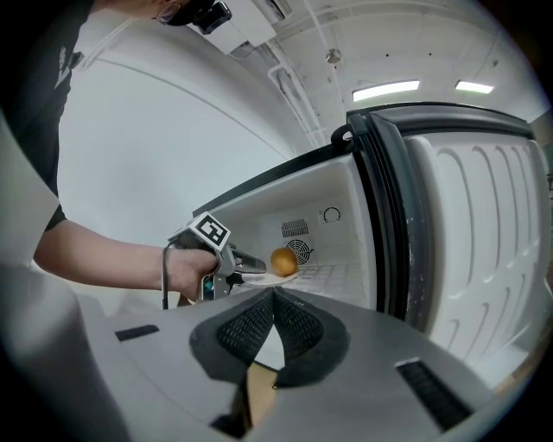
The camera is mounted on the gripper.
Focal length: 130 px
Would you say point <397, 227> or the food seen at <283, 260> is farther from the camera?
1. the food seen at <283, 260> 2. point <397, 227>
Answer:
1
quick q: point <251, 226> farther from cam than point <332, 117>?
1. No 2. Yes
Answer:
1
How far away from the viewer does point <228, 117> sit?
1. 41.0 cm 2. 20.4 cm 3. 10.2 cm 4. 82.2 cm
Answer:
4
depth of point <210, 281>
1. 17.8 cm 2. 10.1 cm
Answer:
1
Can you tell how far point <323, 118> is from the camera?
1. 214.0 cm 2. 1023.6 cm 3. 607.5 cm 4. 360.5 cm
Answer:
1
